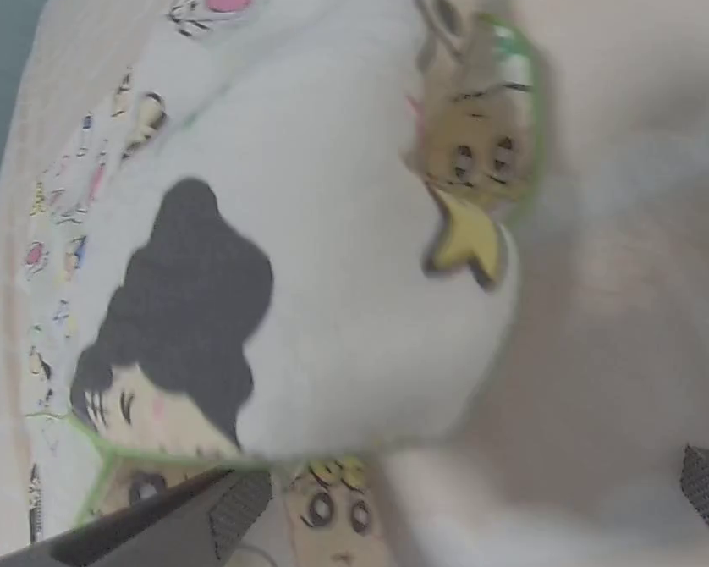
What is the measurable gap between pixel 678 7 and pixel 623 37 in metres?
0.02

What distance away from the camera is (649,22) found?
83 mm

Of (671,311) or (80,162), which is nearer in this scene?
(671,311)

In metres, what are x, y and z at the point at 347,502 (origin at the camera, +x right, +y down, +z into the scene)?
(-0.004, 0.059, 0.114)

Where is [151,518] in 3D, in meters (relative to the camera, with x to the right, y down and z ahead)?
(-0.034, 0.037, 0.065)

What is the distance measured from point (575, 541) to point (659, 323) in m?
0.05

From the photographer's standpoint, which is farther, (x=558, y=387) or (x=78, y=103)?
(x=78, y=103)

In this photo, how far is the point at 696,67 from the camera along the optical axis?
0.07 m

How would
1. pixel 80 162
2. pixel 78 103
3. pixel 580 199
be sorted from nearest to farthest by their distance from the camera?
pixel 580 199 → pixel 80 162 → pixel 78 103

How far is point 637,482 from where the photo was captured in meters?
0.08

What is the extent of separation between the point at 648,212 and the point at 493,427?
62 millimetres

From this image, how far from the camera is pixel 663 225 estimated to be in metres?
0.08

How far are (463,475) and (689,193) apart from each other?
0.09m

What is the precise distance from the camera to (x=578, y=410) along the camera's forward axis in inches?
3.40

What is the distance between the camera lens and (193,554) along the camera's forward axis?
2.89 inches

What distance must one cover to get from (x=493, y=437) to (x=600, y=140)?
0.252ft

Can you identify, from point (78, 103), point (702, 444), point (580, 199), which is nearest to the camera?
point (702, 444)

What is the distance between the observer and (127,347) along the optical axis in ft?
0.25

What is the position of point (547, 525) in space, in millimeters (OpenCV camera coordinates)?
(41, 56, 87)

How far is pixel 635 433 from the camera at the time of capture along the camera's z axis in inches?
3.07

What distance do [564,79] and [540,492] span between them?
0.338 ft

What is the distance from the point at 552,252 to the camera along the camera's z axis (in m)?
0.09

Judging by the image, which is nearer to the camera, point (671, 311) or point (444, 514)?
point (671, 311)
